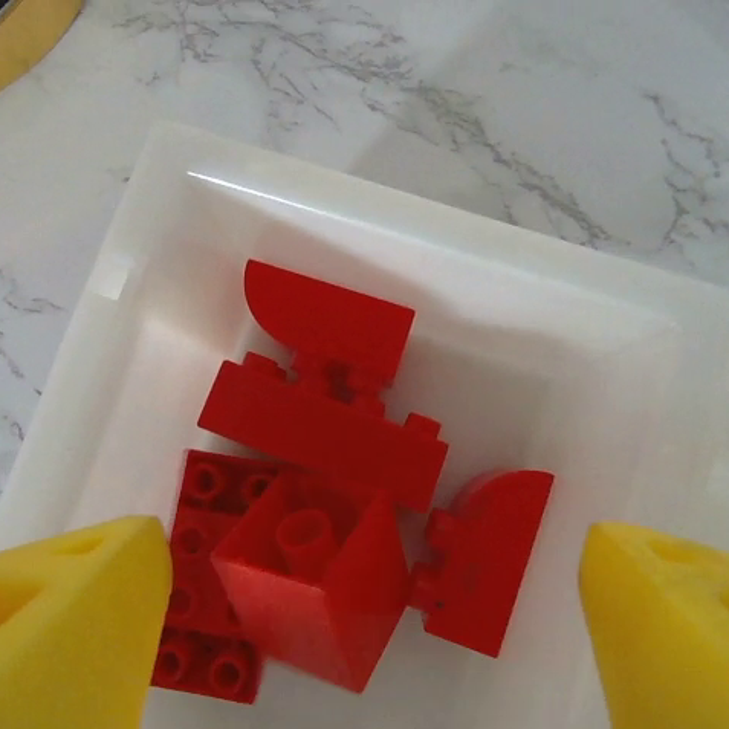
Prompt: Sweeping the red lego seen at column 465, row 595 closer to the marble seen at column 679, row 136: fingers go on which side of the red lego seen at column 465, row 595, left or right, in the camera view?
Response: left

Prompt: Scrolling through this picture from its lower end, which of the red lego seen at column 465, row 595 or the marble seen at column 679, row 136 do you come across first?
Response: the red lego

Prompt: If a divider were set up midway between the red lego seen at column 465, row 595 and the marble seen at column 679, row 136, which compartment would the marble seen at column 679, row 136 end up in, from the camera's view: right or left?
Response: right

